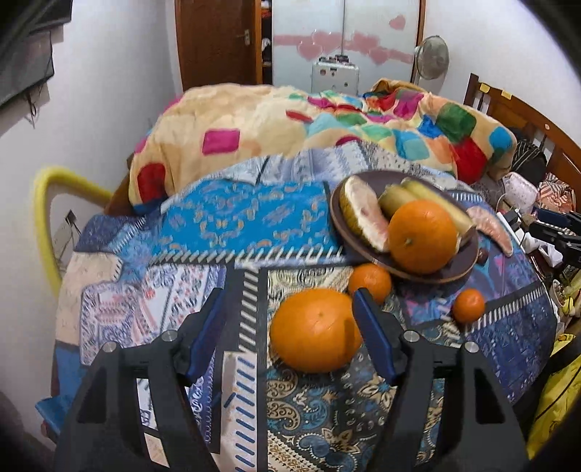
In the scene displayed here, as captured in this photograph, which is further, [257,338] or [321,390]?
[257,338]

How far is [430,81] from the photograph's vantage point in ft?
4.302

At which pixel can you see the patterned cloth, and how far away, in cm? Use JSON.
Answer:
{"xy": [232, 217], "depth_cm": 25.9}

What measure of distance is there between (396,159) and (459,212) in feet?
0.917

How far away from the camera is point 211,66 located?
1848mm

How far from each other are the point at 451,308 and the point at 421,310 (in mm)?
38

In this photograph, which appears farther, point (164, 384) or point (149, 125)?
point (149, 125)

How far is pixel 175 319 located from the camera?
167mm

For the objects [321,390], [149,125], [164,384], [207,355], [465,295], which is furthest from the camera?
[149,125]

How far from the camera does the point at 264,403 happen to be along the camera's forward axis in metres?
0.125

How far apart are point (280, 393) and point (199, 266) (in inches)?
5.66

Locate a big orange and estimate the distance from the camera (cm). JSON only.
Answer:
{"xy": [315, 330], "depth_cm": 12.5}

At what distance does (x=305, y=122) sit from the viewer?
21.60 inches

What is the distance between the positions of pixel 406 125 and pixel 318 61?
4.180ft

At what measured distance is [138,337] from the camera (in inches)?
6.04

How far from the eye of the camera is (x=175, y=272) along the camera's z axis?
20.5cm

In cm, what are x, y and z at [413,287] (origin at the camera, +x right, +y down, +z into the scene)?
(11.9, 5.2, 19.1)

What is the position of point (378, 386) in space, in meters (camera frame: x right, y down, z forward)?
(0.066, 0.115, 0.130)

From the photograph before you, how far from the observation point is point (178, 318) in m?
0.168
